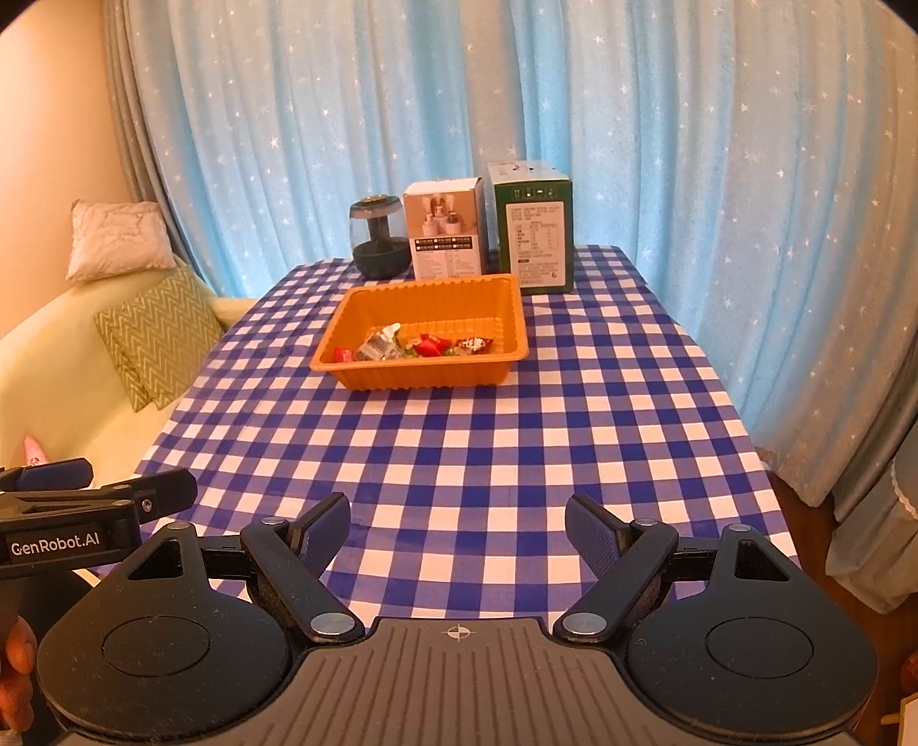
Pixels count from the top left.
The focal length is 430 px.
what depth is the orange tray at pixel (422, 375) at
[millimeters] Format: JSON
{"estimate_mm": 541}
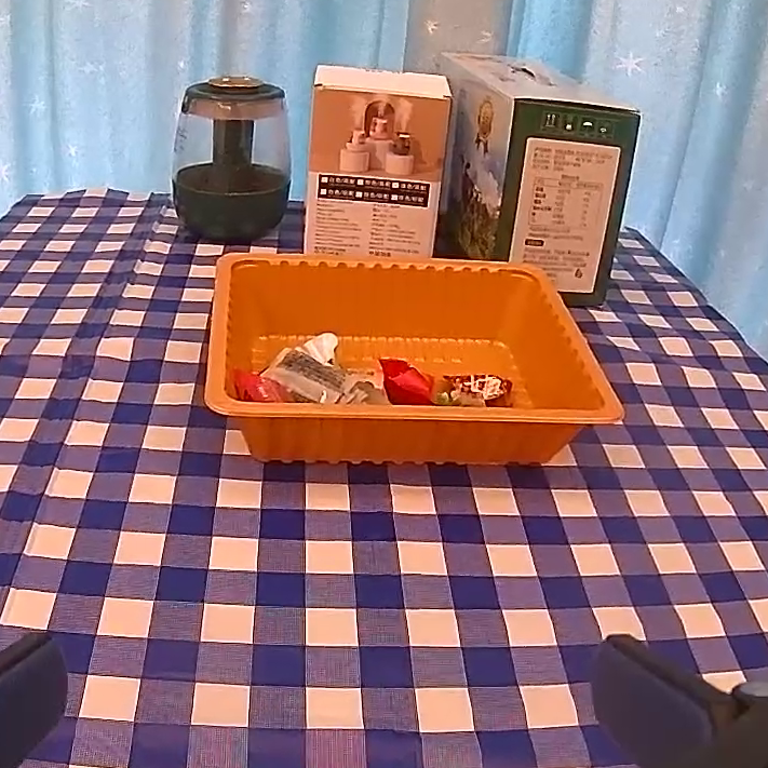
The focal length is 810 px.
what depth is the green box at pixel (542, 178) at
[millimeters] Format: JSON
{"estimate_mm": 688}
